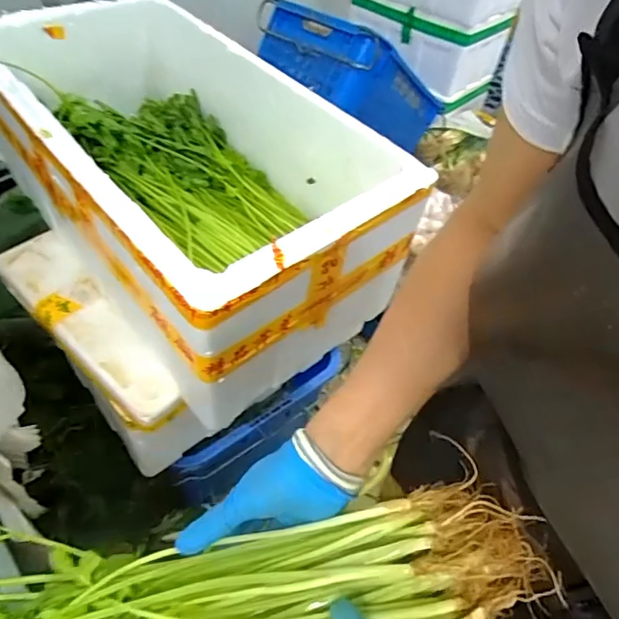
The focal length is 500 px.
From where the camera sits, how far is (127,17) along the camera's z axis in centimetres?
86.8

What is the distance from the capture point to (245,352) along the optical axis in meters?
0.608

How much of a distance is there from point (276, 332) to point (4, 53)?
73.3 centimetres

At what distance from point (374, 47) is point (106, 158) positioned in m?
0.765

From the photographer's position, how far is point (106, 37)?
2.915 ft

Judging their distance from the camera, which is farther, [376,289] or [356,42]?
[356,42]

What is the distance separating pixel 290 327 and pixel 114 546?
0.832 metres

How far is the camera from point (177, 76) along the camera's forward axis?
965 mm

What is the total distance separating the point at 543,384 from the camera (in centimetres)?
28.4

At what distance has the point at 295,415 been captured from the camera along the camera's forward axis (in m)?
1.175

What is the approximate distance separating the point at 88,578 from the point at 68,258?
61.4 cm

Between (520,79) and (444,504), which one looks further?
(444,504)

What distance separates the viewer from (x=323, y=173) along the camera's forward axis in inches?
31.70

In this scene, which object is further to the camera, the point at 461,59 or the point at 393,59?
the point at 461,59

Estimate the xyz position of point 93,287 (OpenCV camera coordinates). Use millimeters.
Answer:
(-377, -40, 858)

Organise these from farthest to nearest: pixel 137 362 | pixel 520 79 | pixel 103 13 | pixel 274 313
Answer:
pixel 103 13, pixel 137 362, pixel 274 313, pixel 520 79

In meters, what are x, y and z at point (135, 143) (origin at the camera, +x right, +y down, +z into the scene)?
(-0.318, -0.302, 0.887)

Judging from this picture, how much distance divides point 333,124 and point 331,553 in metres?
0.563

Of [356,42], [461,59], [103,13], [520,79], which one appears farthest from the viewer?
[461,59]

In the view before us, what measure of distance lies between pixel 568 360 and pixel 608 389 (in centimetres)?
2.3

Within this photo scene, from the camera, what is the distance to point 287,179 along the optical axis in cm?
88.6

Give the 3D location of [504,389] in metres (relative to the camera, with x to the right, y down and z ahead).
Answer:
(0.115, 0.047, 0.305)

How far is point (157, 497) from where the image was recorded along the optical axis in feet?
4.053
